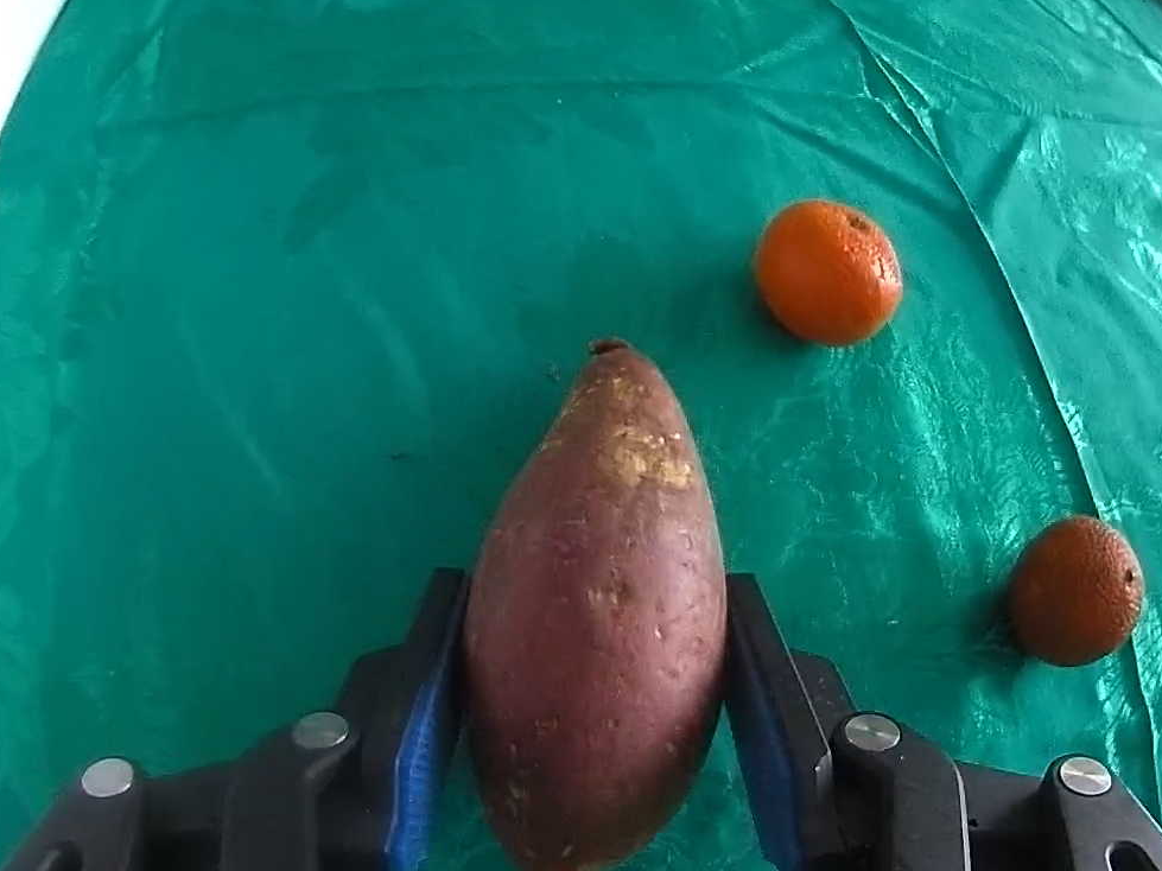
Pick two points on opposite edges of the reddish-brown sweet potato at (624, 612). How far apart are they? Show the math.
True size ≈ 3.5 cm
Edges: (467, 612), (725, 612)
Apparent size = 725 - 467 = 258 px
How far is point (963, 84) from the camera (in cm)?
22.5
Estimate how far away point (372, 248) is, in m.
0.159
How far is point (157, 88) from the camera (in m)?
0.175
